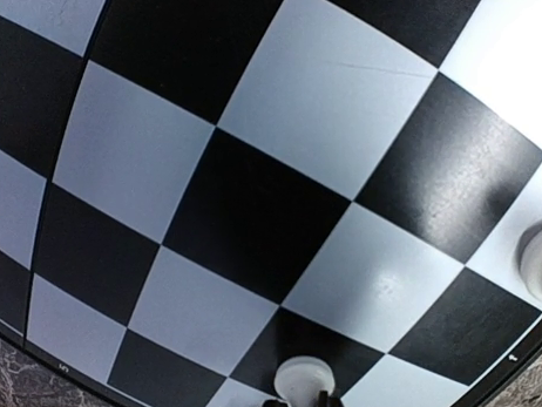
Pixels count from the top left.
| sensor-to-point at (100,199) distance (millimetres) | 89 |
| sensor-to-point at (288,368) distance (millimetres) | 99 |
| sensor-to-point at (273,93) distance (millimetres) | 75 |
